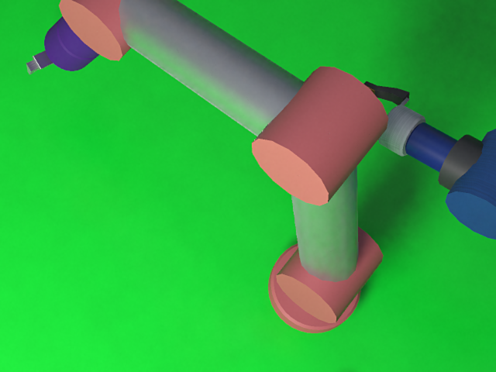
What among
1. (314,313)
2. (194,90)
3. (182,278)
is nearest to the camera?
(194,90)

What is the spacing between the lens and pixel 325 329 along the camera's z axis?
151.4 cm

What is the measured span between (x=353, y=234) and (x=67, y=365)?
47.8 centimetres

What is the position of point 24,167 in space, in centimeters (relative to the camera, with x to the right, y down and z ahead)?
(-34.2, -2.8, 156.2)

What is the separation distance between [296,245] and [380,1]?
473mm

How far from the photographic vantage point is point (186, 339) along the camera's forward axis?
1511mm

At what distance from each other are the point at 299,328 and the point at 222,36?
52.0 cm

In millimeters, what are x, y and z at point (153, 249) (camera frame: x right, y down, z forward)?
(-144, 97, 1548)

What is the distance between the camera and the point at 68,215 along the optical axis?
5.078 feet

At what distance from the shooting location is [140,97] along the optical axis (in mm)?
1624

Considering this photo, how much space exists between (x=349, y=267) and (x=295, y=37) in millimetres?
486

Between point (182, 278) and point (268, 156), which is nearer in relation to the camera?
point (268, 156)

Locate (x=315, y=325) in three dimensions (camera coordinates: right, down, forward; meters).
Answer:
(0.100, 0.205, 1.507)

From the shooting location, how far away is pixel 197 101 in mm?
1635

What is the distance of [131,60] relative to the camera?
1.643m

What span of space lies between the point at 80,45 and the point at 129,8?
0.496 feet

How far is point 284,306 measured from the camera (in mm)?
1510

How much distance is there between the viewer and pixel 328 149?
1.071 metres

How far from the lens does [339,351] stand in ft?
5.036

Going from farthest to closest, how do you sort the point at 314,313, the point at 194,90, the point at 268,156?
the point at 314,313 → the point at 194,90 → the point at 268,156

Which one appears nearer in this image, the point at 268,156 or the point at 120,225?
the point at 268,156

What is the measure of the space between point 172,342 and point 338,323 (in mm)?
247

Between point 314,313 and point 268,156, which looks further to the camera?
point 314,313
